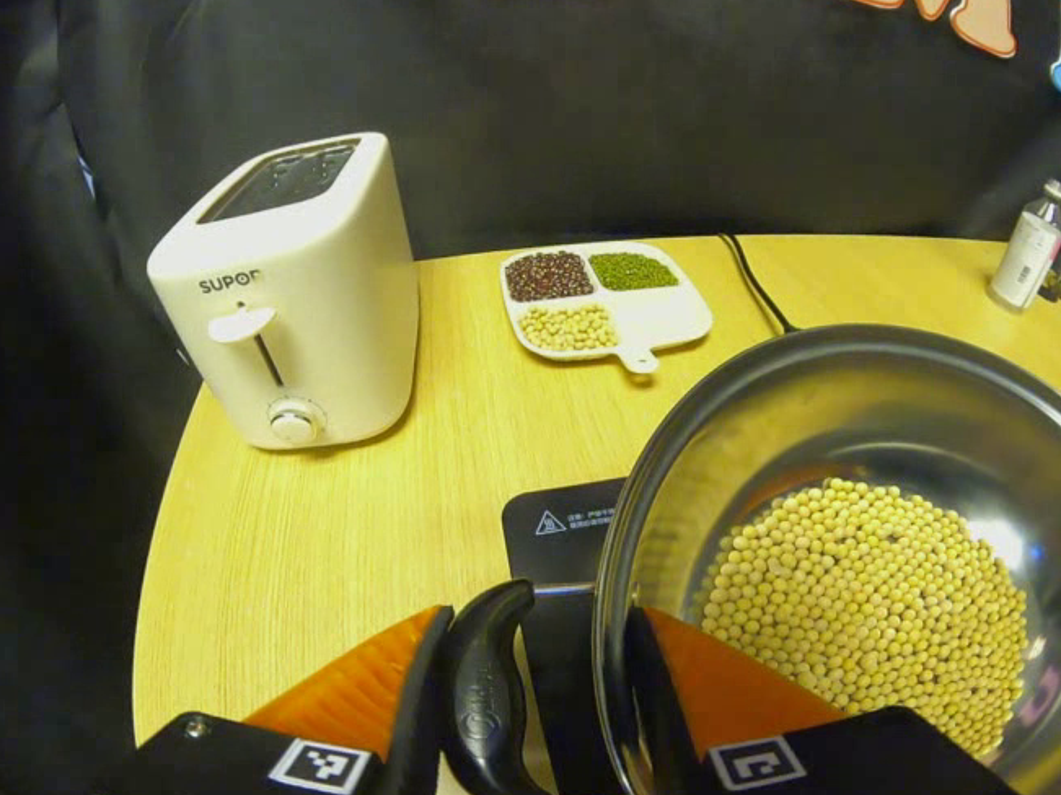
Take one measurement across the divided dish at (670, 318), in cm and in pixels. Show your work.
Actual span: about 15.7 cm
Opposite edges: (507, 308), (708, 308)
Span in the image = 708 - 507 = 201 px
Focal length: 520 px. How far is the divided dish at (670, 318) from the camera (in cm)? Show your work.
Depth = focal length * actual span / span in the image = 520 * 15.7 / 201 = 40.6 cm
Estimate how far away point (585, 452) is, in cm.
30.5
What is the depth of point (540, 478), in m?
0.291
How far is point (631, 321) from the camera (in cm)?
37.9
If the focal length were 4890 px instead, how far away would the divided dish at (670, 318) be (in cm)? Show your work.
Depth = focal length * actual span / span in the image = 4890 * 15.7 / 201 = 382.0 cm
